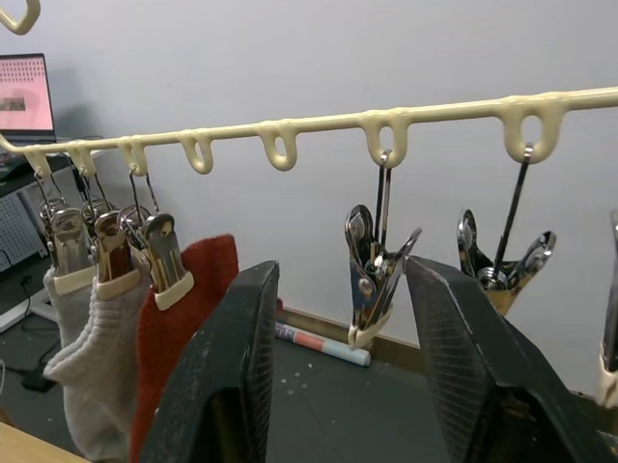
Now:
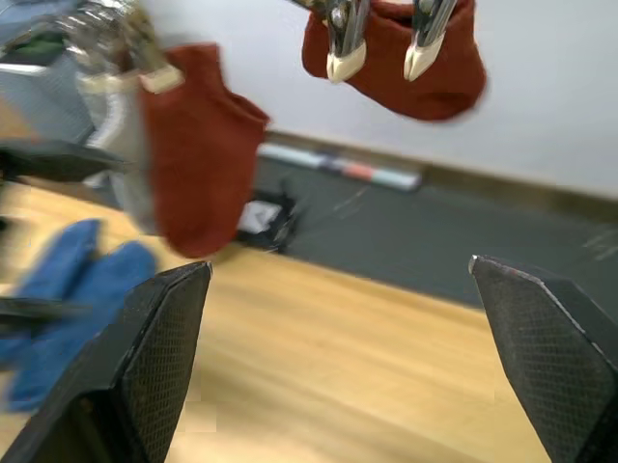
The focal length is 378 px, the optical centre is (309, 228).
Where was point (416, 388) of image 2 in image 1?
out of view
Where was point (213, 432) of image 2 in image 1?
out of view
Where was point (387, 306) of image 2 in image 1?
out of view
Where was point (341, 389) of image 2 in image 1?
out of view
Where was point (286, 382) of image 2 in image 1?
out of view
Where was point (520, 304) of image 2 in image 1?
on the gripper
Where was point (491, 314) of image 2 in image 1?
on the gripper
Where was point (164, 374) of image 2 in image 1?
on the gripper
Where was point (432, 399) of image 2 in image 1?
out of view
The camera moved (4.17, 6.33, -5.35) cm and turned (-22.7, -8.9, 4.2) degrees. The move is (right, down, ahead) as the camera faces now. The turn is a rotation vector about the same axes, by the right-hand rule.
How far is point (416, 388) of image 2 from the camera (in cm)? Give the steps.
Match in image 1: out of view, so can't triangulate
Depth ≈ 29.5 cm
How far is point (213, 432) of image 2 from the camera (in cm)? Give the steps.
Match in image 1: out of view, so can't triangulate
Depth ≈ 30.4 cm
